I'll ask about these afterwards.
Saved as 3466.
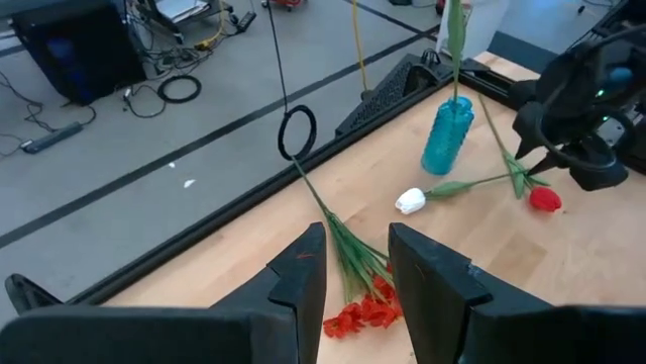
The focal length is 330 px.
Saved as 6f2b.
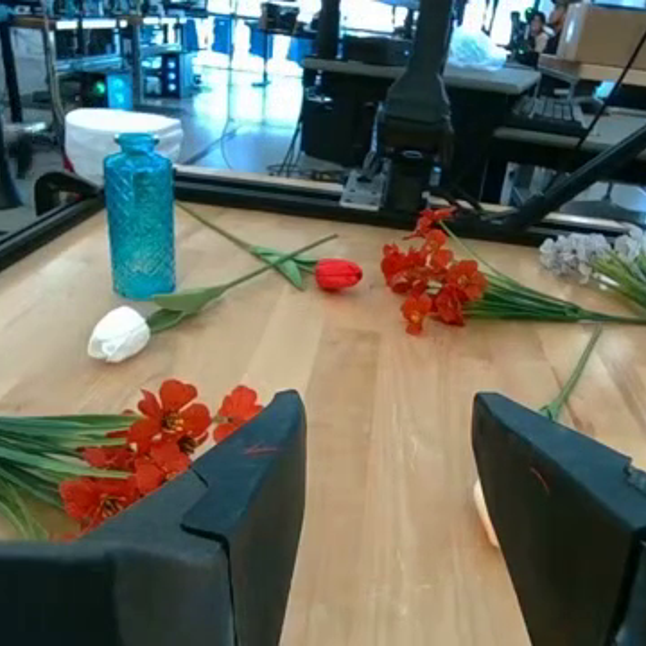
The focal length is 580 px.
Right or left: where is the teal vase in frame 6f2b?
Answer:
Left.
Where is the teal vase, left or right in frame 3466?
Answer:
Right.
